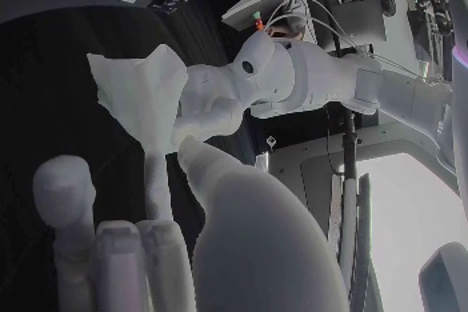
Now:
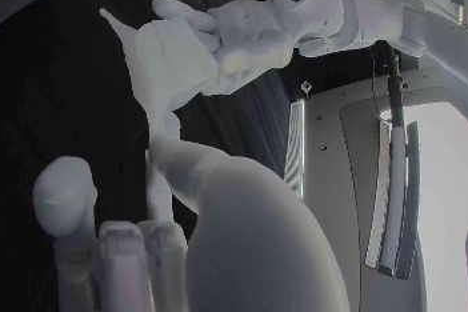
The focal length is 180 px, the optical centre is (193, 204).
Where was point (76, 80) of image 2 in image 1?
[51, 101]
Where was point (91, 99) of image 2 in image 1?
[62, 123]
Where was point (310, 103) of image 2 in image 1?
[273, 156]
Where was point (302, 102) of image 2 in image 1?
[266, 155]
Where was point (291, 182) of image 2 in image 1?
hidden
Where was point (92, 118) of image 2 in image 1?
[60, 142]
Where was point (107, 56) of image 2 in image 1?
[83, 85]
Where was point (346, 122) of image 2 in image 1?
[306, 175]
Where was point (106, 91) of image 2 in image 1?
[77, 118]
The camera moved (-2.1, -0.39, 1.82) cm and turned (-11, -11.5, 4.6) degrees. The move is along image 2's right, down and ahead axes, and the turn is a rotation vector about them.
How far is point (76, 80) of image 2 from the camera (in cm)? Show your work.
Same point in image 1: (51, 101)
Lens distortion: too large to triangulate
Estimated depth ≈ 43.4 cm
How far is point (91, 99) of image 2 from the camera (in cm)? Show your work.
Same point in image 1: (62, 123)
Lens distortion: too large to triangulate
Estimated depth ≈ 47.1 cm
